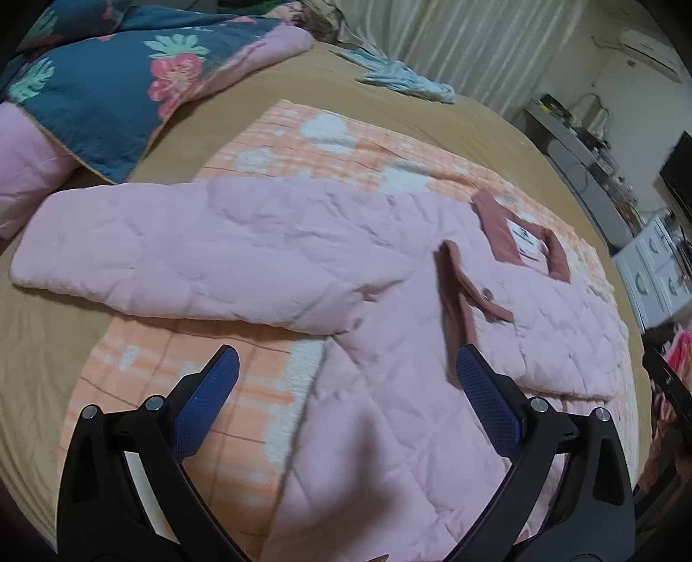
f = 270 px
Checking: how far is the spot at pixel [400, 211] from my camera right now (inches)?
12.0 inches
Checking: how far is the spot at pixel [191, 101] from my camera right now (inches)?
15.0 inches
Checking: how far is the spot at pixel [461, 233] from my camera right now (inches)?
12.6 inches
